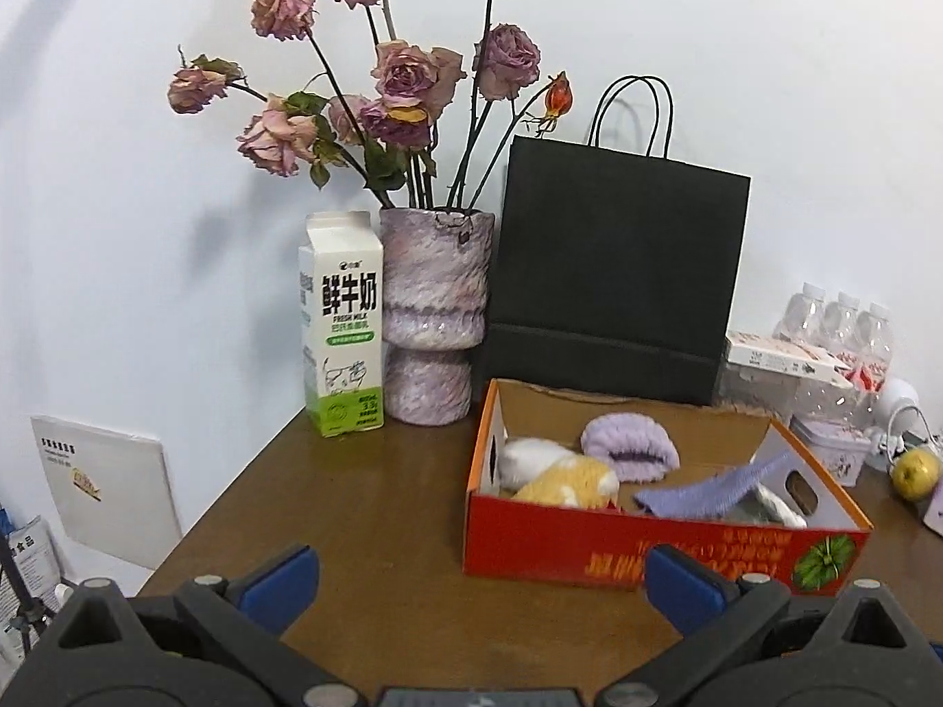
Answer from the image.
[INFO] width (the milk carton) (cm): 8.3
[INFO] farther from camera (the red cardboard box vs the black paper bag): black paper bag
[INFO] the white plush distance to camera (cm): 43.7
[INFO] the brown table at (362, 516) compared to the tin, nearer: brown table
